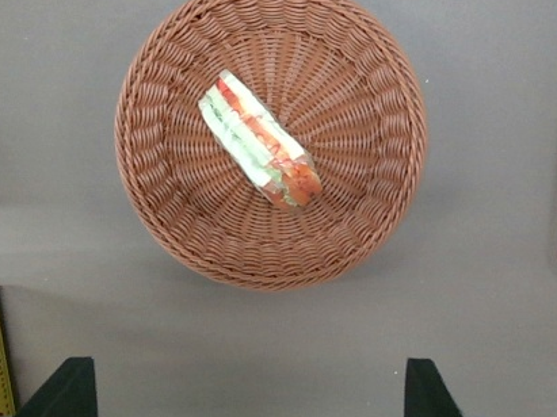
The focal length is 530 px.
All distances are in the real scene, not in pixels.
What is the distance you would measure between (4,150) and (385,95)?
0.40m

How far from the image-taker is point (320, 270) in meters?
0.52

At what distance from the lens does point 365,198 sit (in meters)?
0.54

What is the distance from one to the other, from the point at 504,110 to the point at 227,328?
1.248ft

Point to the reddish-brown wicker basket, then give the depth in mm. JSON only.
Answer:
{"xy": [160, 184], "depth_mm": 534}

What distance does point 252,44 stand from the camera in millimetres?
516

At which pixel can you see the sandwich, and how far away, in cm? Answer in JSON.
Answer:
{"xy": [258, 138], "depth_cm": 44.1}

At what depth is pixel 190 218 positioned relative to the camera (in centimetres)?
54.6

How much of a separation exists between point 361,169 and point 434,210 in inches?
3.71

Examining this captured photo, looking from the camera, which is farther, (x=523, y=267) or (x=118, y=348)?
(x=118, y=348)

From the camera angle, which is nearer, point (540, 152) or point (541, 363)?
point (540, 152)

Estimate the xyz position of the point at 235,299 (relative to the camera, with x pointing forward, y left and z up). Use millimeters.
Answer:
(589, 48, -101)

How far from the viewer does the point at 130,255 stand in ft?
1.91

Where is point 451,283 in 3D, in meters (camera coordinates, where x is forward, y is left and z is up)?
(0.575, -0.192, -0.083)

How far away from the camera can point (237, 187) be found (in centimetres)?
54.7

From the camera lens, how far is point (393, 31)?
0.52m

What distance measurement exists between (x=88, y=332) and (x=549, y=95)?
561 millimetres

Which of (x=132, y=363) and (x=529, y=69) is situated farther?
(x=132, y=363)

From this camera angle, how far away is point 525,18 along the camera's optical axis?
51.0 cm
